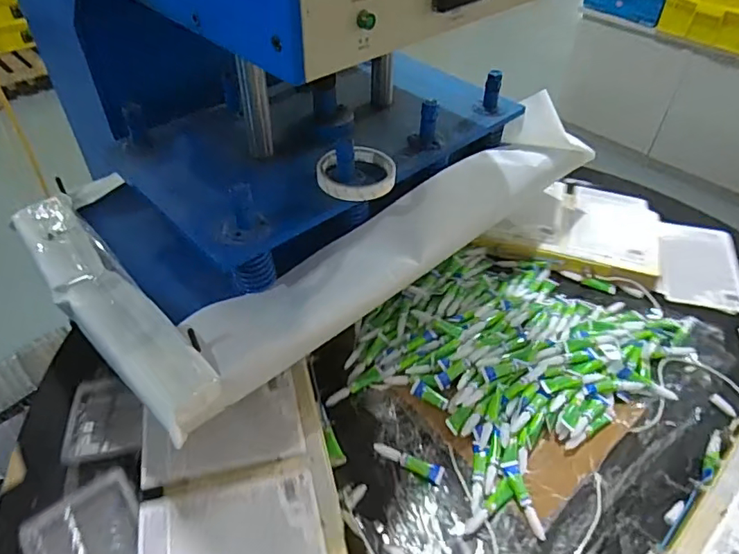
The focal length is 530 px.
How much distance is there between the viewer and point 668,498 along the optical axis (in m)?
0.586

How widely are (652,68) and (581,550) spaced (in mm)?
2346

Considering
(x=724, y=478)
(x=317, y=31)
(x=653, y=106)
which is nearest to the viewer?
(x=317, y=31)

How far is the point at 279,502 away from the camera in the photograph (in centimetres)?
52.8

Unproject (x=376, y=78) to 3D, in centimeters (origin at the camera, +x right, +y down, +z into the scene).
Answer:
(0.9, -26.8, 71.1)

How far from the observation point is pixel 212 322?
1.703ft

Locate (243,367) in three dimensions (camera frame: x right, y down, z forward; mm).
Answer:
(-123, 88, 514)

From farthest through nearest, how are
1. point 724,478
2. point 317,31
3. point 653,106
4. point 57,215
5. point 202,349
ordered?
point 653,106 > point 57,215 > point 724,478 > point 202,349 > point 317,31

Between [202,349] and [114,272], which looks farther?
[114,272]

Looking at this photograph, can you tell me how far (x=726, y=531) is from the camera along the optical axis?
526 millimetres

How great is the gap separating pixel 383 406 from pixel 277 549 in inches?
8.32

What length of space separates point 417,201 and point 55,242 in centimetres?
43.0

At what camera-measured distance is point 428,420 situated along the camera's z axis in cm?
63.7

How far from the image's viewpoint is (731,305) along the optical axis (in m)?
0.776

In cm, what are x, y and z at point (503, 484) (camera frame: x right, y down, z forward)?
(14.9, 23.0, 58.4)

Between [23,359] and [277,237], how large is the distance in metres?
0.578

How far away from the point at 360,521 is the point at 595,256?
517 millimetres

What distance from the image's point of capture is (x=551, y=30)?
2.436 meters

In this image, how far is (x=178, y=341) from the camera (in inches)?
20.05

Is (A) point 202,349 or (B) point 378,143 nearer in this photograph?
(A) point 202,349

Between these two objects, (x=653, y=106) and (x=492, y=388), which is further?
(x=653, y=106)

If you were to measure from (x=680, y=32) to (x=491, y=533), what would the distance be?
2324 millimetres

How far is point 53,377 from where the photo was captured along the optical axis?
668mm
